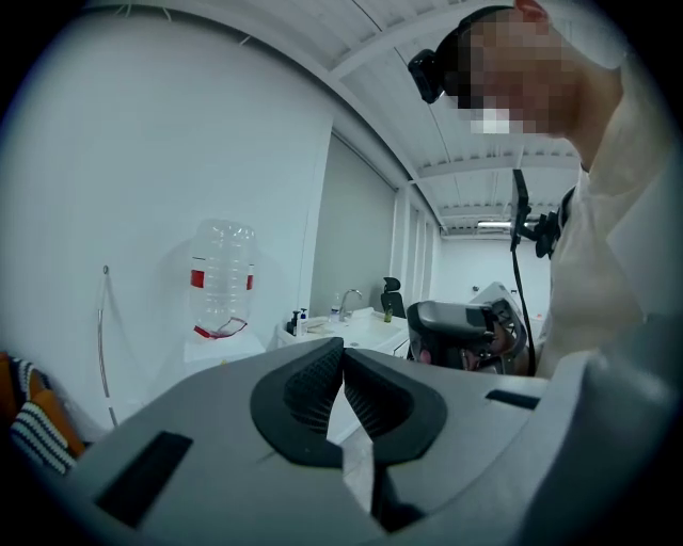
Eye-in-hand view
Please tell me the depth of the dispenser at column 223, row 347 as seen from the camera. Answer in cm.
Answer: 47.8 cm
nearer the camera? the spot at pixel column 433, row 263 or the spot at pixel column 232, row 160
Answer: the spot at pixel column 232, row 160
How much greater is the camera distance to the spot at pixel column 320, row 249 than to the spot at pixel column 299, row 351 (cm)?
Answer: 120.3 cm
In the actual world, the spot at pixel column 218, row 193 is how far from the spot at pixel column 433, row 263 (cm)?
Answer: 426.4 cm
I need to know which is nearer the camera, the spot at pixel column 218, row 193 or the spot at pixel column 372, row 406.
Answer: the spot at pixel column 372, row 406
Tell me how far into the scene the spot at pixel column 487, row 215 sits, measured from the camera. Answer in cm.
Answer: 283.1 cm
